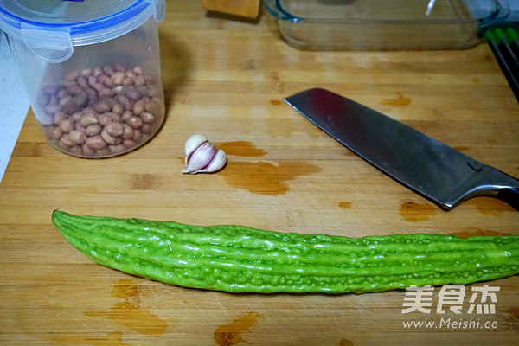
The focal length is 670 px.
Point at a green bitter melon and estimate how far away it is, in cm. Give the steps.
Pixel: (287, 256)
Edges: (55, 225), (515, 266)
Span in the image = √((515 − 55)² + (266 − 225)²) = 462 px
Physical span ≈ 33.4 cm
Distance = focal length × physical span ÷ span in the image = 670 × 33.4 ÷ 462 = 48.4 cm
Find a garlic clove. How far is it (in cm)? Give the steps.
Pixel: (202, 156)
Edges: (184, 146), (223, 166)
Span in the image = √((223 − 184)² + (166 − 146)²) = 44 px
Physical span ≈ 3.7 cm
Distance = focal length × physical span ÷ span in the image = 670 × 3.7 ÷ 44 = 56.3 cm
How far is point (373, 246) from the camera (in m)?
0.490
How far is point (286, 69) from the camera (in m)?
0.670
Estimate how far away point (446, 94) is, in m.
0.650
